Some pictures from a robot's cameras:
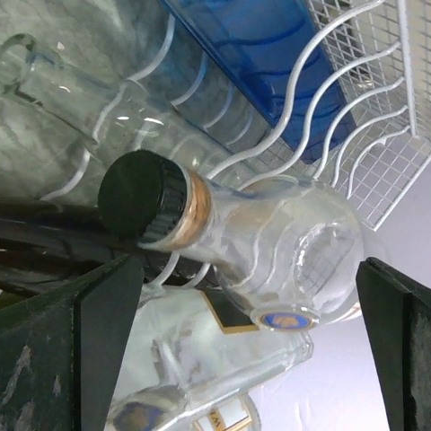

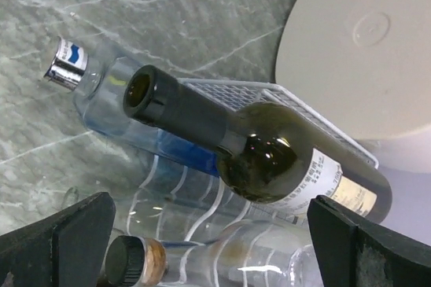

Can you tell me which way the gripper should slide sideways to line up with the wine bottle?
right
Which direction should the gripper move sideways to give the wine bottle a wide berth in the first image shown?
right
